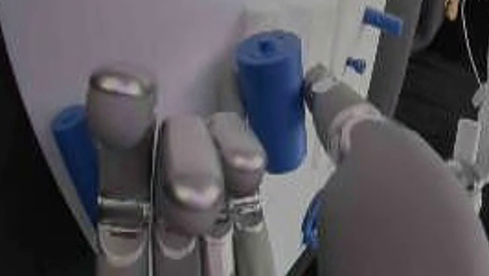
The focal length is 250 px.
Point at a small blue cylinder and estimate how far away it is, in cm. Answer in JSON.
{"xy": [70, 129], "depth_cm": 6.5}
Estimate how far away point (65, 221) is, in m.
0.088
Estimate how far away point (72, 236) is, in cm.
9.2
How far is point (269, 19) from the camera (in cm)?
13.9
